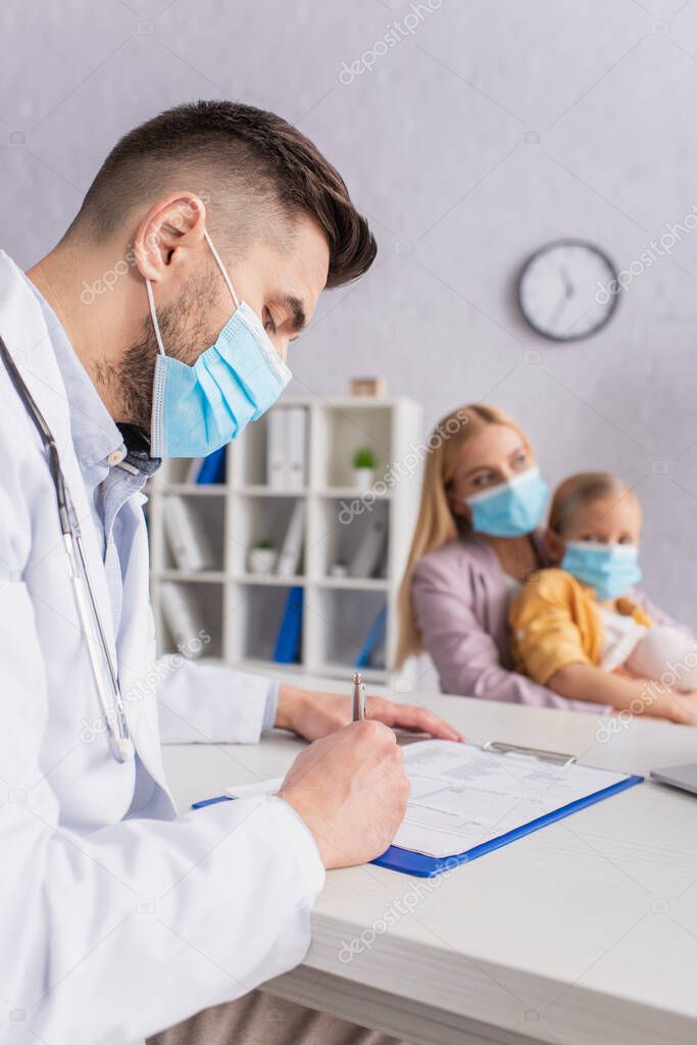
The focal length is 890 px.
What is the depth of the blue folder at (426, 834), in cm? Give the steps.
Edges: (198, 808), (606, 771)
Actual span: about 33.6 cm
Apparent span = sqrt((606 - 198)^2 + (808 - 771)^2) = 410 px
Distance = focal length * actual span / apparent span = 890 * 33.6 / 410 = 72.9 cm
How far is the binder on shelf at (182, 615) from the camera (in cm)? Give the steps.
Edges: (161, 586), (199, 656)
Actual span: about 32.5 cm
Apparent span = sqrt((199 - 161)^2 + (656 - 586)^2) = 80 px
Distance = focal length * actual span / apparent span = 890 * 32.5 / 80 = 361.6 cm
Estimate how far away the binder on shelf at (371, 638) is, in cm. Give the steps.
Edges: (386, 607), (356, 669)
Actual span: about 26.4 cm
Apparent span = sqrt((386 - 356)^2 + (669 - 607)^2) = 69 px
Distance = focal length * actual span / apparent span = 890 * 26.4 / 69 = 340.5 cm
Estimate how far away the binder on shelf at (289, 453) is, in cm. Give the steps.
Edges: (286, 406), (286, 490)
Actual span: about 32.7 cm
Apparent span = 490 - 406 = 84 px
Distance = focal length * actual span / apparent span = 890 * 32.7 / 84 = 346.5 cm
